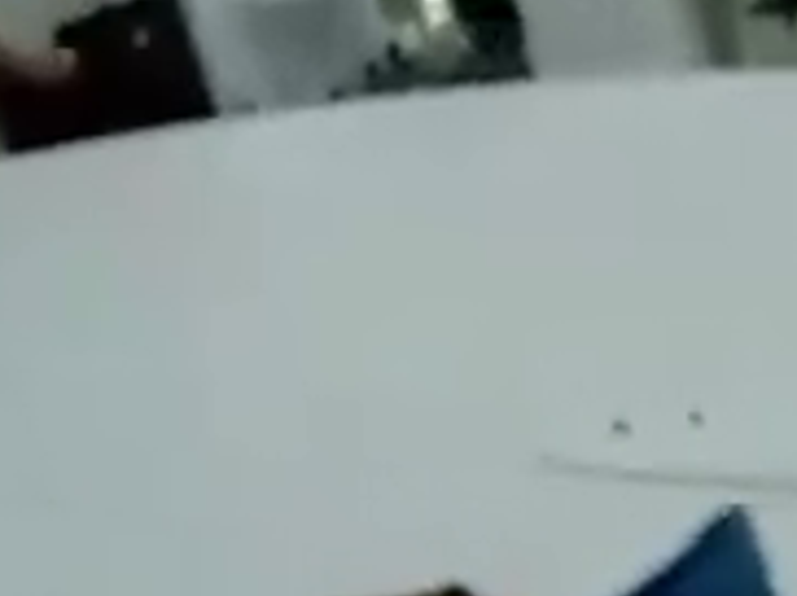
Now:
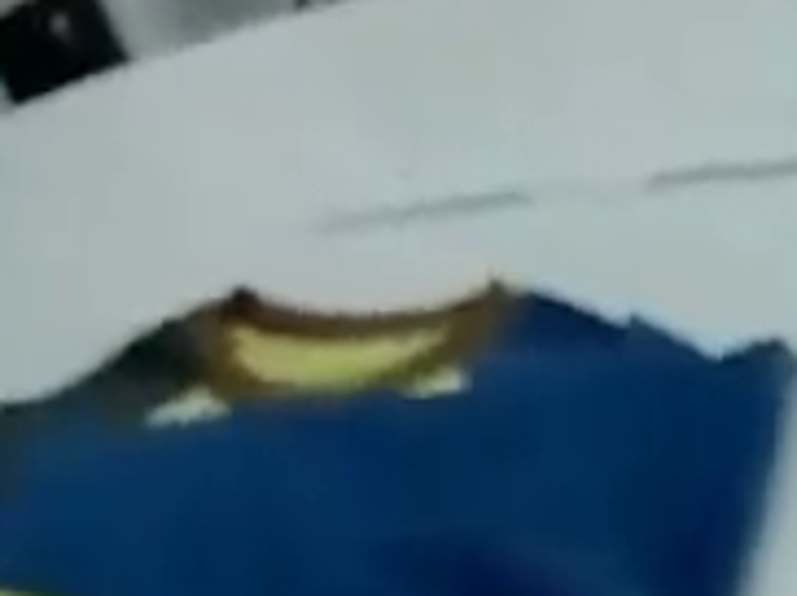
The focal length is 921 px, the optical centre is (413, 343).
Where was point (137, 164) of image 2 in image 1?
[255, 272]
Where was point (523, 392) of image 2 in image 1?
out of view
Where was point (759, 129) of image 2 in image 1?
out of view
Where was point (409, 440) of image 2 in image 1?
out of view
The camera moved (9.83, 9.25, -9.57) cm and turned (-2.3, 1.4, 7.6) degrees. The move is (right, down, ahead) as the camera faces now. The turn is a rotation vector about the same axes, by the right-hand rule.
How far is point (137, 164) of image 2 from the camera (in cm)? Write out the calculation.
In image 1: (255, 272)
Lens distortion: too large to triangulate
Depth by eye ~ 76.0 cm
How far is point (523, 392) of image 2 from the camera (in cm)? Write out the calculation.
In image 1: out of view, so can't triangulate
Depth by eye ~ 30.3 cm
